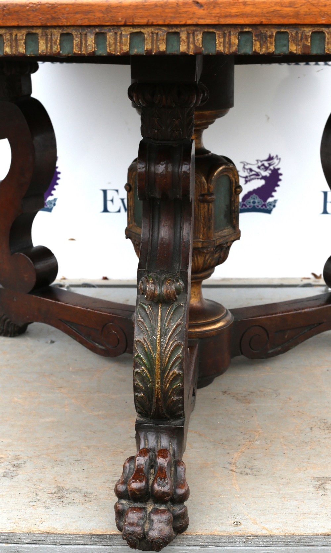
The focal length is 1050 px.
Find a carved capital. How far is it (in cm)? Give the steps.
Location: (167, 108)
Edge pixels: (136, 105), (206, 99)
Apparent size = √((206 - 136)² + (105 - 99)²) = 70 px
True size ≈ 11.1 cm
Depth = focal length × true size / apparent size = 1050 × 11.1 / 70 = 166.5 cm
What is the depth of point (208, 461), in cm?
174.5
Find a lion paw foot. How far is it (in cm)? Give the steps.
Location: (151, 500)
Edge pixels: (147, 550), (159, 449)
Apparent size = √((159 - 147)² + (550 - 449)²) = 102 px
True size ≈ 15.0 cm
Depth = focal length × true size / apparent size = 1050 × 15.0 / 102 = 154.4 cm
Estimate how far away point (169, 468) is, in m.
1.58
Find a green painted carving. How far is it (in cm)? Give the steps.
Location: (159, 361)
Edge pixels: (159, 303), (159, 417)
Apparent size = 417 - 303 = 114 px
True size ≈ 17.8 cm
Depth = focal length × true size / apparent size = 1050 × 17.8 / 114 = 163.9 cm
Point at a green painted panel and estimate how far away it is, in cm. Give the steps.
Location: (222, 202)
Edge pixels: (221, 230), (223, 175)
Apparent size = √((223 - 221)² + (230 - 175)²) = 55 px
True size ≈ 10.6 cm
Depth = focal length × true size / apparent size = 1050 × 10.6 / 55 = 202.4 cm
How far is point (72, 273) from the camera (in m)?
2.88
